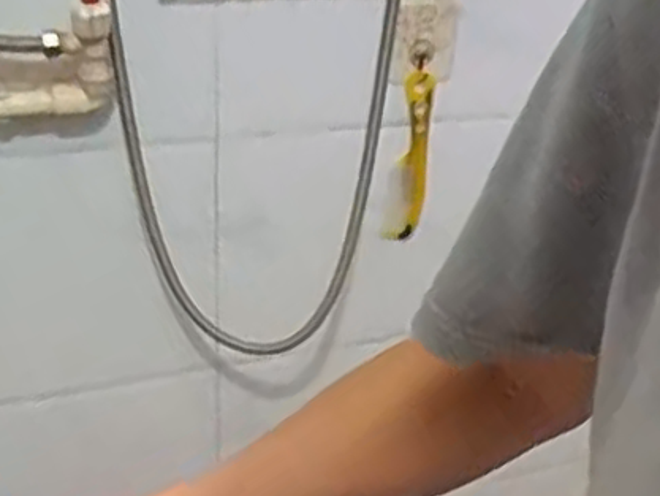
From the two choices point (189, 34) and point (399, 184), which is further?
point (399, 184)

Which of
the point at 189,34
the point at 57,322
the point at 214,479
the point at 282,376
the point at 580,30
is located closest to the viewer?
the point at 580,30

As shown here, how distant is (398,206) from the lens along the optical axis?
1075 mm

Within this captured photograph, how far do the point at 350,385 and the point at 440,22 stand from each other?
63.9 cm

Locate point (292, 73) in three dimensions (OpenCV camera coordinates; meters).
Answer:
(-0.040, -0.183, 0.991)

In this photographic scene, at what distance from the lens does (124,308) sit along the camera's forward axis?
1.055m

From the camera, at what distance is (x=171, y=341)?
1092 mm

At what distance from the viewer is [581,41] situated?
0.302 metres

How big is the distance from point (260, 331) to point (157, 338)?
0.124 metres

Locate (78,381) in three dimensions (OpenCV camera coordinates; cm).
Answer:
(-27.8, 14.7, 106.4)

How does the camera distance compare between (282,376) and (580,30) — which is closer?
(580,30)

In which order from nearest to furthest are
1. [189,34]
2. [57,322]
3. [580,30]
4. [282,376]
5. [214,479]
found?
1. [580,30]
2. [214,479]
3. [189,34]
4. [57,322]
5. [282,376]

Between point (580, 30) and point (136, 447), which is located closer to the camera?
point (580, 30)

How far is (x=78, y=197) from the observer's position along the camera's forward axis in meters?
0.968

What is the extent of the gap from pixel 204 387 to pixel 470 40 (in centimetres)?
50.3

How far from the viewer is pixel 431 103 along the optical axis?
1.032 meters

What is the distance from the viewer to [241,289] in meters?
1.099

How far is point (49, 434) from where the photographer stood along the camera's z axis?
106.5 cm

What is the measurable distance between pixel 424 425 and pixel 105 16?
1.766 feet

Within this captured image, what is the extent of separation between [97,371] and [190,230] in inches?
7.71

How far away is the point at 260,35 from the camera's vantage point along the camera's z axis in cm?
94.8

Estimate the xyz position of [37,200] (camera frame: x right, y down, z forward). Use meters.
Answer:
(-0.290, -0.047, 0.951)

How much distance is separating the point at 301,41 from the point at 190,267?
27.5 centimetres
